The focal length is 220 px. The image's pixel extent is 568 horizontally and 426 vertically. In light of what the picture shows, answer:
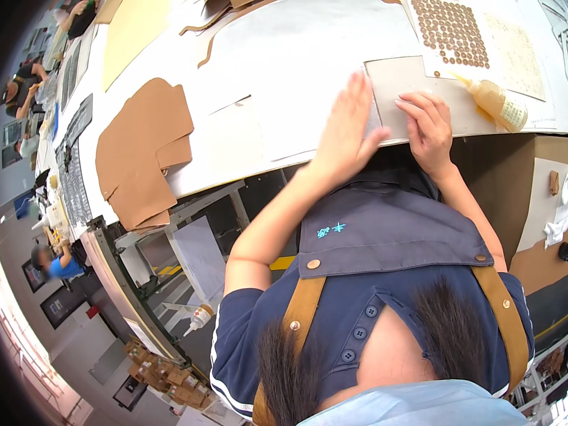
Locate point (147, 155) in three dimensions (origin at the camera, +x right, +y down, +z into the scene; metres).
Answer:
(-0.333, -0.135, 0.437)

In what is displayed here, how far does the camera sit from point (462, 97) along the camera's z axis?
0.235m

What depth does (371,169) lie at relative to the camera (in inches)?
16.88

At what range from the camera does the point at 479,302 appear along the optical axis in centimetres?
13.7

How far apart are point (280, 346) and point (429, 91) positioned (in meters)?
0.413

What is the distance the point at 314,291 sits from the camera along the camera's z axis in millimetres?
216

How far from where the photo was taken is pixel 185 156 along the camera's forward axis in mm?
422

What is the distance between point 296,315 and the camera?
20.8cm

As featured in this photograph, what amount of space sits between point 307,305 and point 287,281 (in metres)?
0.048

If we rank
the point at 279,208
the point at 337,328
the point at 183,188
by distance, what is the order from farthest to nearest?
the point at 183,188 > the point at 279,208 > the point at 337,328

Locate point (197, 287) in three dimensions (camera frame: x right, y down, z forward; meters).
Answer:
(-0.332, 0.276, 0.746)

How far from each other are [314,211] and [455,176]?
24.8 centimetres

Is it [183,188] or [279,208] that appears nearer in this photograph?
[279,208]

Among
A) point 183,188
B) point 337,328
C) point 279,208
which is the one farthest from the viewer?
point 183,188

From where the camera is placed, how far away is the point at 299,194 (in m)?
0.312

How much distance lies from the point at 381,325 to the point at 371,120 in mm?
293

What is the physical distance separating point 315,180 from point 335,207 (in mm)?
58

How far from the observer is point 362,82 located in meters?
0.248

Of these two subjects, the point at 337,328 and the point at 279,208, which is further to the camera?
the point at 279,208

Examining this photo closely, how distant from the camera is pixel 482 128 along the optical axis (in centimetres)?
23.7

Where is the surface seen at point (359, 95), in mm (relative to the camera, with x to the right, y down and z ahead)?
(98, -162, 254)

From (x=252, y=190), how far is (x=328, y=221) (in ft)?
3.277
